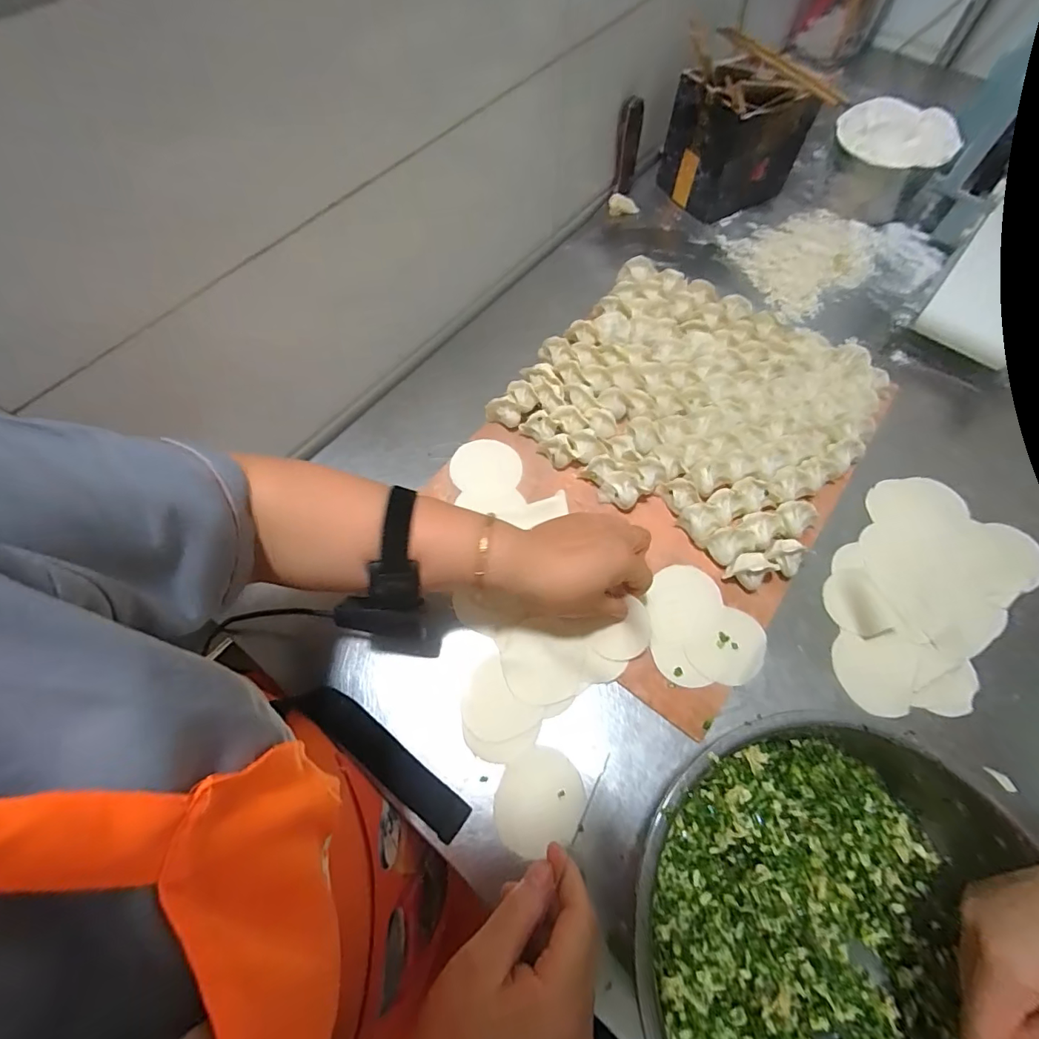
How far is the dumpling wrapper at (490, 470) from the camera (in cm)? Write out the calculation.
Opposite edges: (449, 467), (523, 467)
Actual span: about 8.1 cm
Span in pixels = 523 - 449 = 74 px
Focal length: about 480 px
Distance = focal length * actual span / span in pixels = 480 * 8.1 / 74 = 52.5 cm
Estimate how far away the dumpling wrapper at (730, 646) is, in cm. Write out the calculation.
Opposite edges: (757, 622), (704, 676)
Actual span: about 7.1 cm
Span in pixels = sqrt((757 - 704)^2 + (676 - 622)^2) = 76 px
Distance = focal length * actual span / span in pixels = 480 * 7.1 / 76 = 44.8 cm
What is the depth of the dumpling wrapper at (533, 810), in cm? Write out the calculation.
Opposite edges: (537, 746), (537, 859)
Actual span: about 9.5 cm
Span in pixels = 859 - 746 = 113 px
Distance = focal length * actual span / span in pixels = 480 * 9.5 / 113 = 40.4 cm
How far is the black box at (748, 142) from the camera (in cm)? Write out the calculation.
Opposite edges: (755, 66), (687, 212)
Actual span: about 22.2 cm
Span in pixels = sqrt((755 - 687)^2 + (212 - 66)^2) = 161 px
Distance = focal length * actual span / span in pixels = 480 * 22.2 / 161 = 66.2 cm
